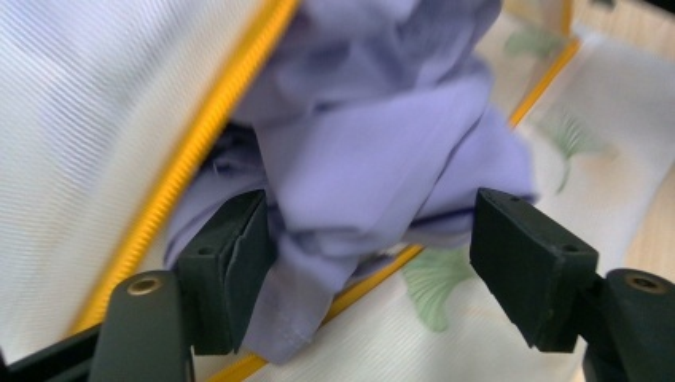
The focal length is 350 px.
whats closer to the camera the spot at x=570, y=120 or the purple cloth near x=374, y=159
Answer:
purple cloth near x=374, y=159
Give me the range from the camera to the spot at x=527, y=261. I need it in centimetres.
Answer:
7.2
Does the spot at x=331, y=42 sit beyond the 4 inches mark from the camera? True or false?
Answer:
False
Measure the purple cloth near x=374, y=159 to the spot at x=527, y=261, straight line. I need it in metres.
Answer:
0.039
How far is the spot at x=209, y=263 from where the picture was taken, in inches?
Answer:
2.5
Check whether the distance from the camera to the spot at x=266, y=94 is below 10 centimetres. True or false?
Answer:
True
